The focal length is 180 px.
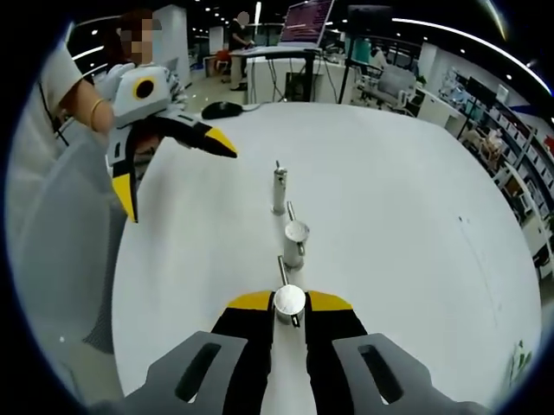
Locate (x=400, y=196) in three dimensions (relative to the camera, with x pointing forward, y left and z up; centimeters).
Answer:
(26.3, -19.2, 2.5)

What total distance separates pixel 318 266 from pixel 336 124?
357 mm

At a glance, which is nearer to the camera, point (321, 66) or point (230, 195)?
point (230, 195)

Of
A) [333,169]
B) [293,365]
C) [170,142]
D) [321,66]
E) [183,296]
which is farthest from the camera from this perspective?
[321,66]

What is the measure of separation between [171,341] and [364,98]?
10.654 feet

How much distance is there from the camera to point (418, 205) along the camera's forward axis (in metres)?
0.26

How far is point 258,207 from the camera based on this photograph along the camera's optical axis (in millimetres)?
233

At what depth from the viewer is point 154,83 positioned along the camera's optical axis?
12.6 centimetres

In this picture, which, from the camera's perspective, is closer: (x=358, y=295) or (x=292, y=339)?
(x=292, y=339)

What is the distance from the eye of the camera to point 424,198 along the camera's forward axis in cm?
26.6

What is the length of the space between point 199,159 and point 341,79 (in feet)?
6.40

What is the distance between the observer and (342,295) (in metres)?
0.17

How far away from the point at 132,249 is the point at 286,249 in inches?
8.24

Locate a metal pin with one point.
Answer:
(290, 300)

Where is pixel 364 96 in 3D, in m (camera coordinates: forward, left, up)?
(2.282, -1.254, 1.824)

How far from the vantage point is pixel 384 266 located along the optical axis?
189 mm

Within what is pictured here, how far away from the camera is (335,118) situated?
16.75 inches

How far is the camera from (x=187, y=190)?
0.25 m
